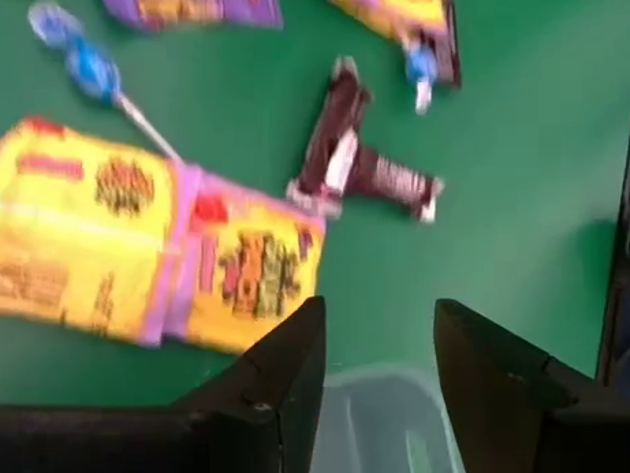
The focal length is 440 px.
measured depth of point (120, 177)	19.1 centimetres
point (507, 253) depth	30.0 centimetres
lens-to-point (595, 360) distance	32.2 centimetres
